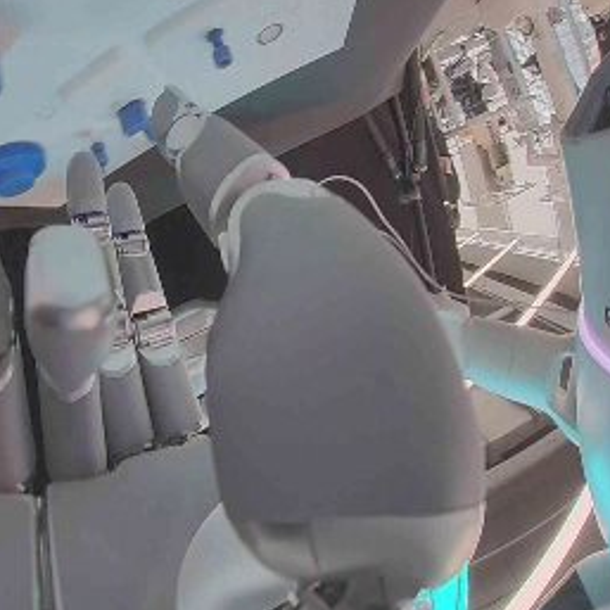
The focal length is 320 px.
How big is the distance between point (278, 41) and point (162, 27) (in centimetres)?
11.2

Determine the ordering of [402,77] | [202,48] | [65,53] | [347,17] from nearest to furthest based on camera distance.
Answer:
[65,53] → [202,48] → [347,17] → [402,77]

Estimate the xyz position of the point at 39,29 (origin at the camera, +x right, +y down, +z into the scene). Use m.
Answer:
(-0.119, -0.105, 0.090)

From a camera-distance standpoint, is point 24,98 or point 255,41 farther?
point 255,41

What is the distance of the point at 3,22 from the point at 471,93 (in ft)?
13.035

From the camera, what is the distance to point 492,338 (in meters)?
0.470

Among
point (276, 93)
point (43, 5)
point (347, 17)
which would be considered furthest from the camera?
point (276, 93)

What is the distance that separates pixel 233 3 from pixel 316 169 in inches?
22.44

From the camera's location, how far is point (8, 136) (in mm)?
139

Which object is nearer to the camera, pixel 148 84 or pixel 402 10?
pixel 148 84

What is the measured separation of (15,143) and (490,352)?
0.601 meters

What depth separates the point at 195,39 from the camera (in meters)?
0.168

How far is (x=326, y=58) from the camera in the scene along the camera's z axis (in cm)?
30.8

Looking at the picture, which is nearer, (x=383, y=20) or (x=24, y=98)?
(x=24, y=98)

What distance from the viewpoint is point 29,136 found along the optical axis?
15.7 cm

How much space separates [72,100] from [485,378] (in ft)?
1.890

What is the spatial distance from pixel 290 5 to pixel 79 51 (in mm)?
146

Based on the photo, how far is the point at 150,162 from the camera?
1.133ft

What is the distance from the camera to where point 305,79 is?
1.110ft

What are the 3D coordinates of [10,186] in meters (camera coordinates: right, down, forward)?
(-0.221, -0.069, 0.165)

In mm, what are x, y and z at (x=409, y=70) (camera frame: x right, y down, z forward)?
(253, -396, 627)

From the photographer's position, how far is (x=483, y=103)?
3.029 meters

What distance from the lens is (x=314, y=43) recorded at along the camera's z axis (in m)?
0.263
